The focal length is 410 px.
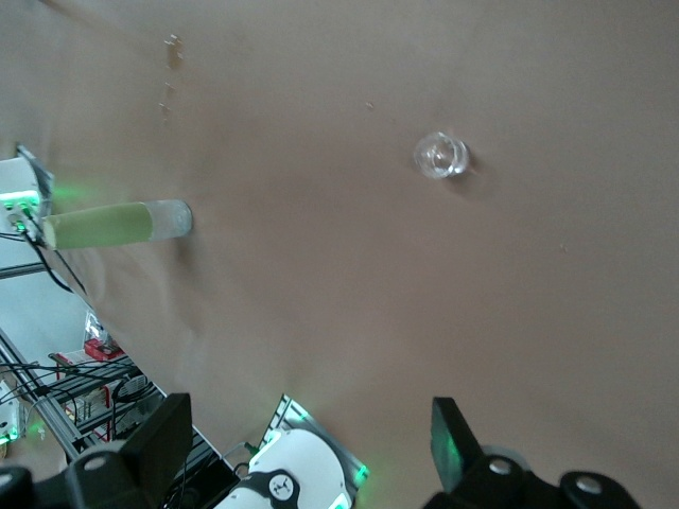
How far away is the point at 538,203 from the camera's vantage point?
0.464 metres

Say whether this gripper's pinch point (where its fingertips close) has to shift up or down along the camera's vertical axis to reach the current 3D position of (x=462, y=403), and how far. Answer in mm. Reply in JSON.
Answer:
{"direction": "down", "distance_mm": 142}

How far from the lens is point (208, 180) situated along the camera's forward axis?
2.426 ft

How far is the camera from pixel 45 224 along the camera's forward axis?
0.602 m

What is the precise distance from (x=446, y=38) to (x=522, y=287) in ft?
1.018

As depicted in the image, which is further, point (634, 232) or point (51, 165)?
point (51, 165)

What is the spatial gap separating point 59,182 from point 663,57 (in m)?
1.197

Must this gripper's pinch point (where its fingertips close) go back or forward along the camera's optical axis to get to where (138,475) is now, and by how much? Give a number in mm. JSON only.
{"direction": "back", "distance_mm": 53}

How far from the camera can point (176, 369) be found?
0.901m

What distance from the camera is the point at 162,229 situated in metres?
0.739

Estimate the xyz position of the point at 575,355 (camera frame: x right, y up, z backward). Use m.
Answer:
(0.271, -0.116, -0.473)

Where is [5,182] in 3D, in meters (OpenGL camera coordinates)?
(-0.839, 0.183, -1.016)

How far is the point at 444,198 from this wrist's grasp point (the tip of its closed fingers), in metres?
0.406

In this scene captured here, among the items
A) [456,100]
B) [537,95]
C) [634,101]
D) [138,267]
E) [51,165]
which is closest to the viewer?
[634,101]

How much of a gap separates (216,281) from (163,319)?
211 millimetres

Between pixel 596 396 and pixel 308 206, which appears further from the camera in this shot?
pixel 308 206

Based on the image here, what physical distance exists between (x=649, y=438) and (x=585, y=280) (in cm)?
18.7

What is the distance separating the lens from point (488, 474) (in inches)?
4.02

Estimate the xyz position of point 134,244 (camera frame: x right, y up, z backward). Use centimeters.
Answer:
(-45.7, 2.6, -89.8)

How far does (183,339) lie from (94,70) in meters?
0.601

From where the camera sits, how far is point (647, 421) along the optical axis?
446 mm

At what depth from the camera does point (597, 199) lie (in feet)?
1.421

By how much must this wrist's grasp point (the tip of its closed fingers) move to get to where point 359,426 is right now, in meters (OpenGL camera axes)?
(0.038, -0.216, -0.498)

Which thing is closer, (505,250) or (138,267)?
(505,250)

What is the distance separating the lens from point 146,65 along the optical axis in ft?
2.529

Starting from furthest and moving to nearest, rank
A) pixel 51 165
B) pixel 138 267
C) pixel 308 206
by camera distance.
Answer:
1. pixel 51 165
2. pixel 138 267
3. pixel 308 206

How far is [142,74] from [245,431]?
725 millimetres
